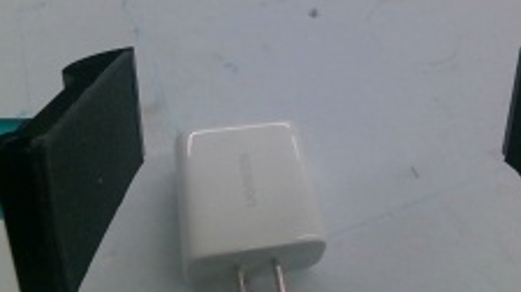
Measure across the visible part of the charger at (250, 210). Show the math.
Real size: about 5.1 cm
Edges: (242, 125), (256, 273)
Size in pixels = sqrt((256 - 242)^2 + (273 - 125)^2) = 149 px
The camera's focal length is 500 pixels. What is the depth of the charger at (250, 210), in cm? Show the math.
Distance from the camera = focal length * real size / size in pixels = 500 * 5.1 / 149 = 17.1 cm
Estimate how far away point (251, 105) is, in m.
0.23
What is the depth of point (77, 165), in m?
0.08
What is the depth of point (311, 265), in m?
0.17
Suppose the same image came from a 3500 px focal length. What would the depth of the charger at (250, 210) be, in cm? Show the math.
Distance from the camera = focal length * real size / size in pixels = 3500 * 5.1 / 149 = 119.8 cm
